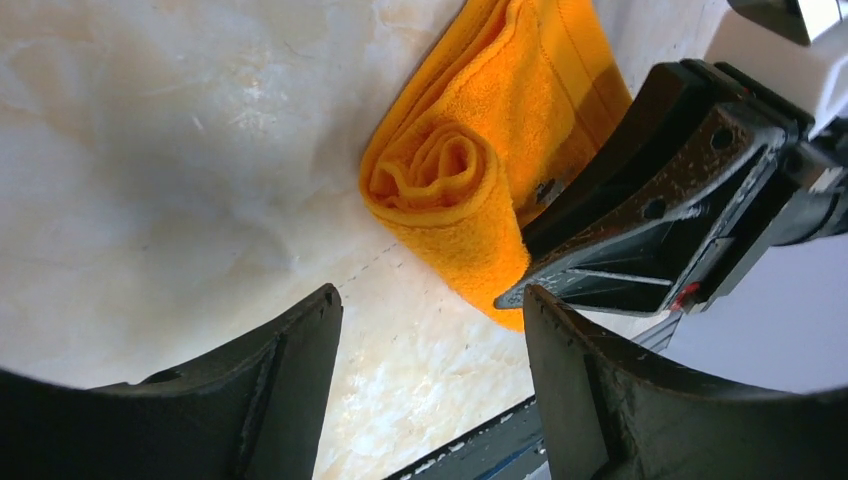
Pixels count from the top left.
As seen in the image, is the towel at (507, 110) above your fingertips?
Yes

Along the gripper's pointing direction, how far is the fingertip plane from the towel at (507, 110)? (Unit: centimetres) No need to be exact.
About 8 centimetres

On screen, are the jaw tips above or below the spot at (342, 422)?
Above

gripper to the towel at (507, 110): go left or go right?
Right

